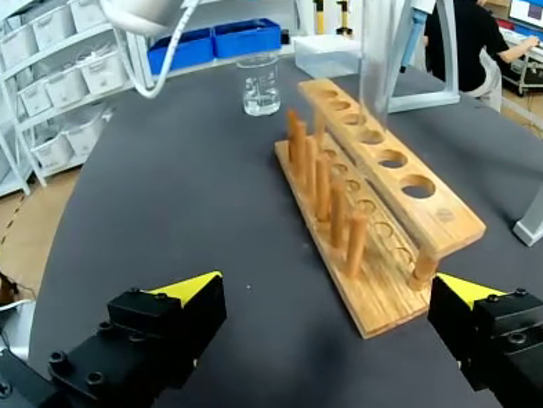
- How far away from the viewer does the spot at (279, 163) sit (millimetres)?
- 333 mm.
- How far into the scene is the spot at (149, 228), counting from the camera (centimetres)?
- 28.2 cm.
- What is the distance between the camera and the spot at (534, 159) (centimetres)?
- 26.6 cm.
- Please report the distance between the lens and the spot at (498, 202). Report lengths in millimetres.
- 231 mm.
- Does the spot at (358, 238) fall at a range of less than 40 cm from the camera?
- Yes.
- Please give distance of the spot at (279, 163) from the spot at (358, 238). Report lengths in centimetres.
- 18.4 cm.
